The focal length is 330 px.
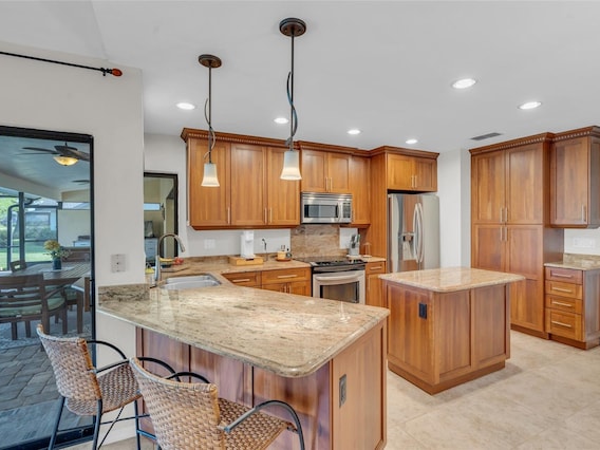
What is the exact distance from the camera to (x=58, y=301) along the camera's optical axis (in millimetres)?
2157

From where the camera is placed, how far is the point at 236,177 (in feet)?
13.0

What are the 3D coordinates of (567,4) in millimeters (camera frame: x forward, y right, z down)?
(1604, 1325, -1090)

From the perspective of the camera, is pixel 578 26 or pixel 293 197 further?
pixel 293 197

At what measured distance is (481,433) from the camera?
2213 millimetres

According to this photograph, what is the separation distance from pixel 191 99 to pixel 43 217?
1.43m

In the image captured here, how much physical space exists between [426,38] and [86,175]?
2269 mm

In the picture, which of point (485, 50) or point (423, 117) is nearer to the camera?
point (485, 50)

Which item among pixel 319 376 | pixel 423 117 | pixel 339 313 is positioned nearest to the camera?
pixel 319 376

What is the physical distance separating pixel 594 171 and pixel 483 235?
1.39 m

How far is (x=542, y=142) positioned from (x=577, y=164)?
1.45 ft

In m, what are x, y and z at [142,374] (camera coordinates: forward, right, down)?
(1.14, -0.55, 0.52)

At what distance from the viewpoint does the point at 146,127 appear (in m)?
3.59

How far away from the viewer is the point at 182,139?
3946 millimetres

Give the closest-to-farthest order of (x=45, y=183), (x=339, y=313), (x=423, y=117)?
1. (x=339, y=313)
2. (x=45, y=183)
3. (x=423, y=117)

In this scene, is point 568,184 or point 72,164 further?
point 568,184

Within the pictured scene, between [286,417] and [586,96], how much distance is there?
340cm

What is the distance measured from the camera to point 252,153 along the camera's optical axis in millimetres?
4066

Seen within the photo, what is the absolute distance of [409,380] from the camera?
2941 mm

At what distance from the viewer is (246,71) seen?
2308 mm

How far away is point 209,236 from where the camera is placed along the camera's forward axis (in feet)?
13.5

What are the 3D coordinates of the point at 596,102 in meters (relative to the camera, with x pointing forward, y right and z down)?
(2.88, 2.64, -1.09)

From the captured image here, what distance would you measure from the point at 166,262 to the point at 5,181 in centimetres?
182
